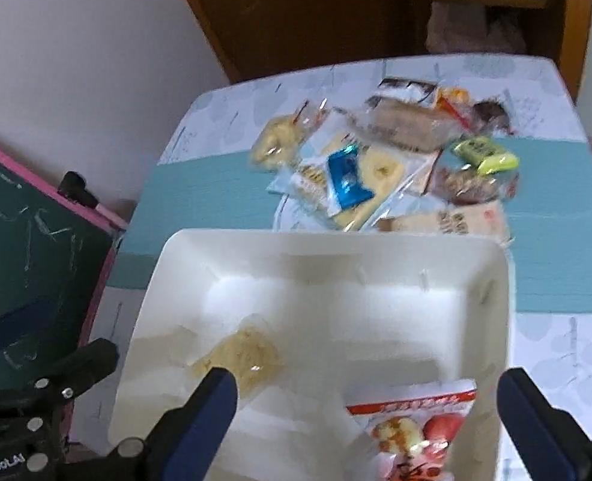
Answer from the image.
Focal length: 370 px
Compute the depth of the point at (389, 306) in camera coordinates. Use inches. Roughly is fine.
13 in
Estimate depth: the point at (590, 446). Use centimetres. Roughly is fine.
5 cm
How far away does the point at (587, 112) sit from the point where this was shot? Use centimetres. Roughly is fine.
60 cm
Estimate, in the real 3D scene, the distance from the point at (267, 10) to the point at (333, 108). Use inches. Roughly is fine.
43 in
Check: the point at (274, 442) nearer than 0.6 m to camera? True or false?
True
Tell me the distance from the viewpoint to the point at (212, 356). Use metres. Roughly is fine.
0.34 m
